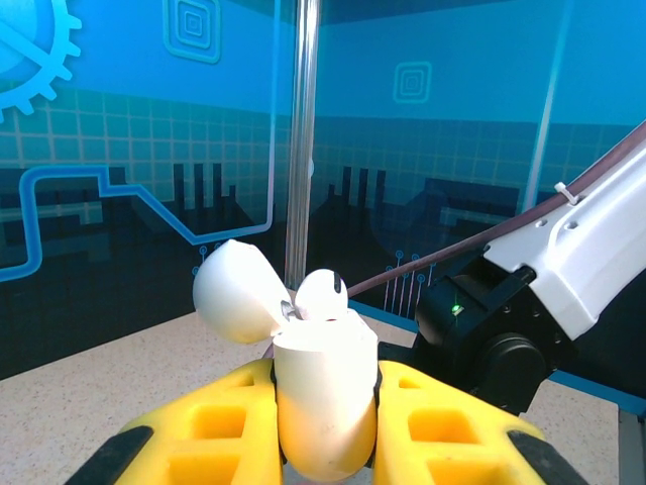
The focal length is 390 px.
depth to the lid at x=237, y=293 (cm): 7.3
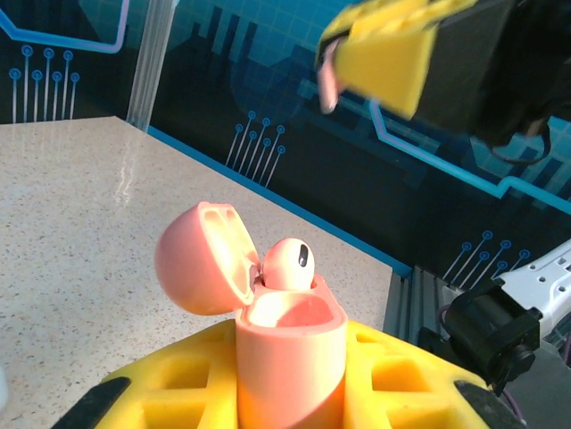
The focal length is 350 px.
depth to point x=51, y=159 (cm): 54.9
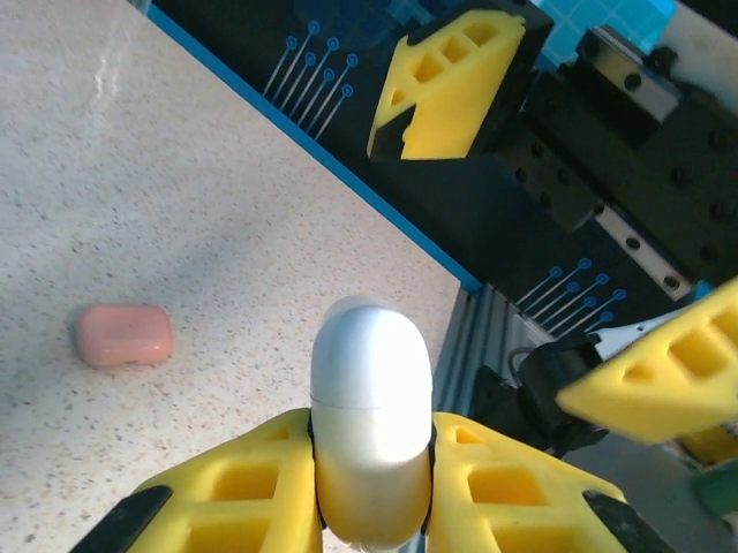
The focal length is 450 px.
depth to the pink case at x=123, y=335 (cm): 29.6
